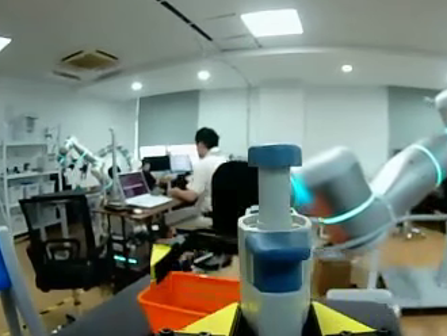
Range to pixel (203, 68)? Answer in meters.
roughly 4.43 m

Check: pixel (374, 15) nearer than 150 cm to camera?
no

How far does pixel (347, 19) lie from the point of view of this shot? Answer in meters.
roughly 2.64 m

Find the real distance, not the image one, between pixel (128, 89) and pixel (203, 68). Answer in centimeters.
roughly 200 cm

